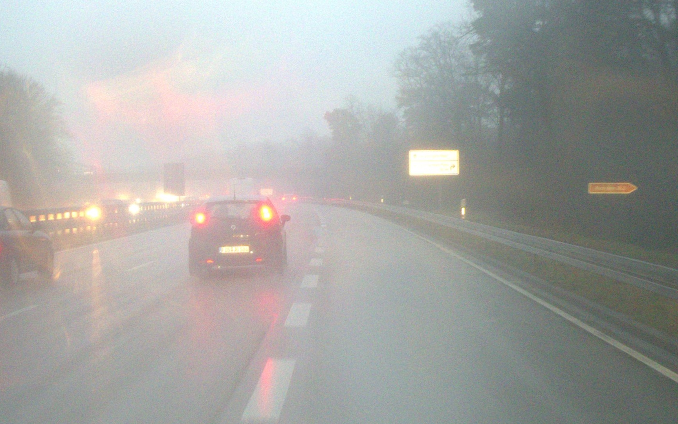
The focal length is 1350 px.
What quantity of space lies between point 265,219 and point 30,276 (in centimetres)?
416

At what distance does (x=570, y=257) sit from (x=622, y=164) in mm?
3350

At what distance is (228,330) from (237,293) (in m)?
0.62

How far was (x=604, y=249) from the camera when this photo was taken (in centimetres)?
4300

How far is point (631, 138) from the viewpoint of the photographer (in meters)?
42.8

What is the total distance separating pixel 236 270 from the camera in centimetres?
2237

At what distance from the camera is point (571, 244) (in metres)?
43.2

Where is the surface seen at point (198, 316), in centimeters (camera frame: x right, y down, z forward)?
(-232, 171, 2219)

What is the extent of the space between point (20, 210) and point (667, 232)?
27.1m

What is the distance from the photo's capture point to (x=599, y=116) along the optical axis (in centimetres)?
4294

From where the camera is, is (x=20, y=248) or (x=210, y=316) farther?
(x=210, y=316)

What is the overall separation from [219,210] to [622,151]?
2337 centimetres

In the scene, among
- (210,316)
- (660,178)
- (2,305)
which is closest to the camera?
(2,305)

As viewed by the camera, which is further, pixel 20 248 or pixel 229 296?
pixel 229 296

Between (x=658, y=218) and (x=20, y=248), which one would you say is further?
(x=658, y=218)

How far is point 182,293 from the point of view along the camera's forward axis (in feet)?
73.4

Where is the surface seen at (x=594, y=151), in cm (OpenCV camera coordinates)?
(817, -191, 4298)

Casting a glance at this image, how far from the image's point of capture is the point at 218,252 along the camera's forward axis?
73.5ft

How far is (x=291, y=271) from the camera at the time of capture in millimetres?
22406

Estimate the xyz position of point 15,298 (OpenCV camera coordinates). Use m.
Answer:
(-4.86, 1.29, 20.18)

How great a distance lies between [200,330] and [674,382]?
479 inches

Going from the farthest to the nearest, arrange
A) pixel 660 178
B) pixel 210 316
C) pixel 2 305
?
pixel 660 178, pixel 210 316, pixel 2 305

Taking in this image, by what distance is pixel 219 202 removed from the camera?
22.3 metres
